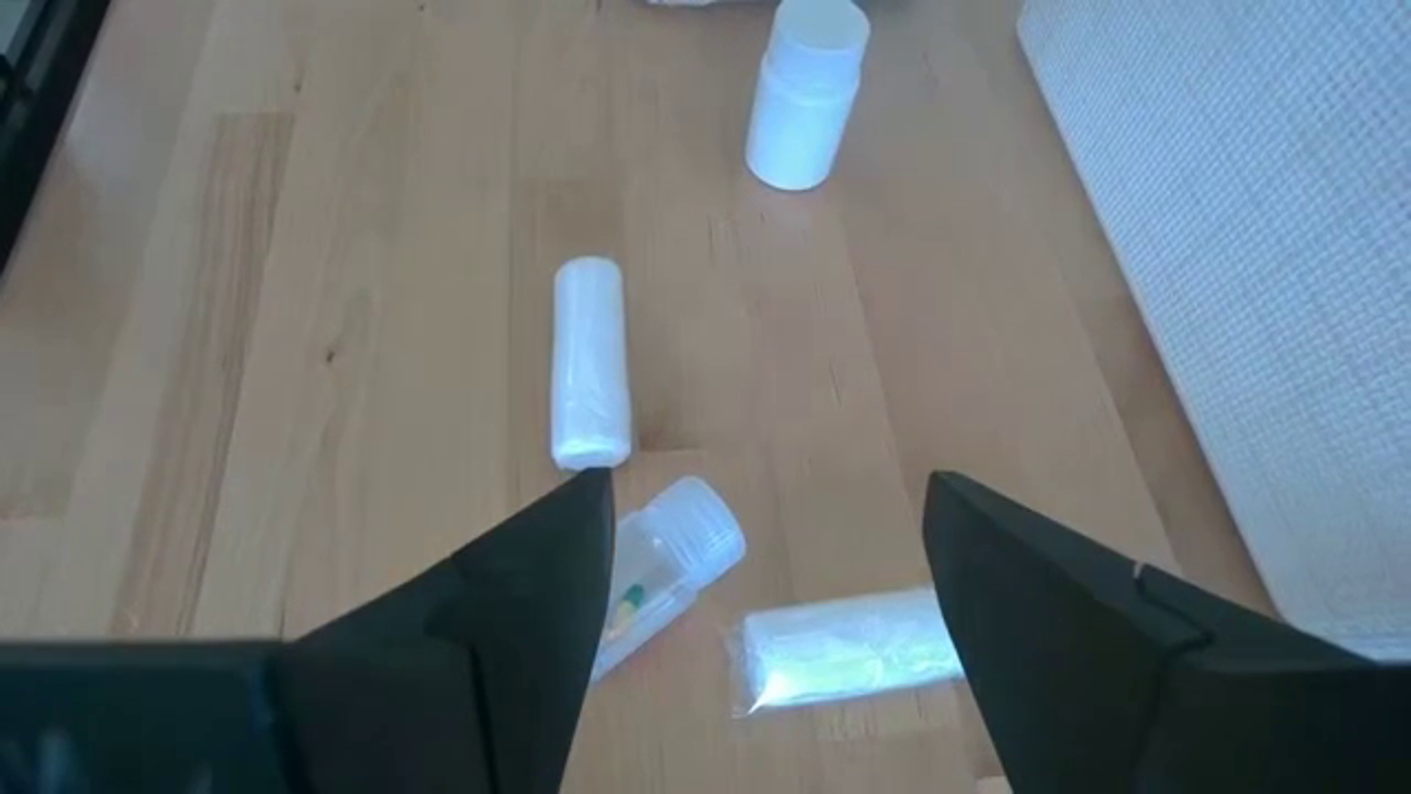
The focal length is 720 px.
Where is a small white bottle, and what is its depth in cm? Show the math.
Pixel: (810, 67)
Opposite edges: (759, 83), (852, 102)
Size in pixels = sqrt((852 - 759)**2 + (102 - 83)**2) = 95 px
Actual size ~ 3.7 cm
Depth = focal length * actual size / size in pixels = 720 * 3.7 / 95 = 28.0 cm
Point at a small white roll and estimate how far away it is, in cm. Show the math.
Pixel: (589, 400)
Opposite edges: (554, 363), (625, 363)
Size in pixels = 625 - 554 = 71 px
Actual size ~ 2.4 cm
Depth = focal length * actual size / size in pixels = 720 * 2.4 / 71 = 24.3 cm
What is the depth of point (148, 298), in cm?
26.2
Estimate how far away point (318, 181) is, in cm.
29.4
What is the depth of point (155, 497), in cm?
22.9
